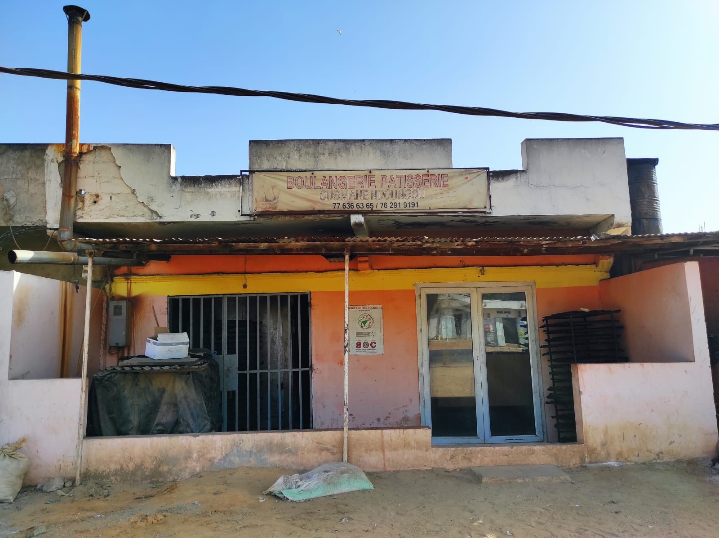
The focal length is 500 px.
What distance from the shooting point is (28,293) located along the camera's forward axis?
584 cm

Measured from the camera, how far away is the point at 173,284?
25.0 feet

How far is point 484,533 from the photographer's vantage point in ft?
13.9

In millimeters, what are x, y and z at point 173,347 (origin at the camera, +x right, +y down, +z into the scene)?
(-2356, 989, 6316)

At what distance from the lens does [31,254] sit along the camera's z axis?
5.52m

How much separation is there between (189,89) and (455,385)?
5.38m

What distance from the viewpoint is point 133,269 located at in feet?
25.1

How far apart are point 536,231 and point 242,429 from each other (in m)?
5.40

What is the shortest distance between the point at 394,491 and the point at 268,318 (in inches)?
137

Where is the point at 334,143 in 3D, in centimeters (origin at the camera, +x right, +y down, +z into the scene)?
(-36, -180, 715)

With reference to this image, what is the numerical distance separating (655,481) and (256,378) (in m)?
5.18

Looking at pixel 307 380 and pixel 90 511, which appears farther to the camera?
pixel 307 380

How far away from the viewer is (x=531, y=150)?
7.04 m

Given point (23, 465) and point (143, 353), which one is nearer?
point (23, 465)

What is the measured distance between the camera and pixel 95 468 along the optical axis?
5438mm

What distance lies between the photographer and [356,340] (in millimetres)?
7480

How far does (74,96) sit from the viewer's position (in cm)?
699

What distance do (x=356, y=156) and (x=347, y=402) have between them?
3.44m

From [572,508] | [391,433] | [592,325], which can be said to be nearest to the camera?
[572,508]

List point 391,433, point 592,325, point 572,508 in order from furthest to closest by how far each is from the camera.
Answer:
1. point 592,325
2. point 391,433
3. point 572,508

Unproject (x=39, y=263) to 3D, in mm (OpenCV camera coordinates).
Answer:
(-3814, -70, 5957)

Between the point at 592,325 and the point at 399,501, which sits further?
the point at 592,325

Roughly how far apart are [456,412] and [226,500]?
372cm
